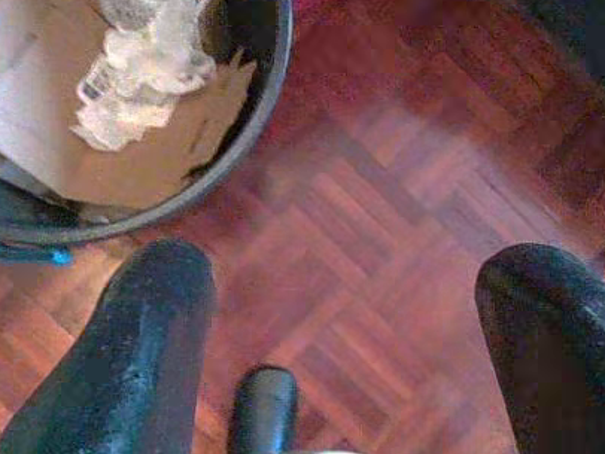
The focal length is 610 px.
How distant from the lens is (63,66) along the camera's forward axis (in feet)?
1.649

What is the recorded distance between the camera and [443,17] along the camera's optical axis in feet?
2.373

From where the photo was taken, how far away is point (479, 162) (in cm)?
70.5

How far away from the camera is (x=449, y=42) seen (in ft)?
2.363

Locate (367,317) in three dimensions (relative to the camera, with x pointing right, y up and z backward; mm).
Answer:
(72, -102, -666)

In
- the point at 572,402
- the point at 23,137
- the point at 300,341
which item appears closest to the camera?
the point at 572,402

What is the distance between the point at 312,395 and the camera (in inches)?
25.56

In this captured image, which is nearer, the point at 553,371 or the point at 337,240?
the point at 553,371

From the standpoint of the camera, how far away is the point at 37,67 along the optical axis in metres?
0.488

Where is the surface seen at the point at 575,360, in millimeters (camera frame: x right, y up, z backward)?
(32, -16, -70)

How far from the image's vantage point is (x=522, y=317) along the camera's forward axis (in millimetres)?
87

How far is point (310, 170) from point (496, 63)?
0.871 ft

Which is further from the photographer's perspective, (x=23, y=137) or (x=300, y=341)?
(x=300, y=341)

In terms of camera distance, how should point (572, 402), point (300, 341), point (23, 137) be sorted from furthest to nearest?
point (300, 341) → point (23, 137) → point (572, 402)

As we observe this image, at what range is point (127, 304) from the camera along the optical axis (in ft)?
0.244

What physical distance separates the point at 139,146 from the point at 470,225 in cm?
38.7

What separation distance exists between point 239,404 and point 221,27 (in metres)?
0.374

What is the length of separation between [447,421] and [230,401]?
24.1cm

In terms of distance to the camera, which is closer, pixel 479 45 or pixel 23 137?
pixel 23 137

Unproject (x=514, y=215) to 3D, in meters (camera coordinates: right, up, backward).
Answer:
(0.248, 0.014, -0.700)

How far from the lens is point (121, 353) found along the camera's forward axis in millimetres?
65

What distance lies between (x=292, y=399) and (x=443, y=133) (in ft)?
1.146

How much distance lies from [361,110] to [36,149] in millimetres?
360
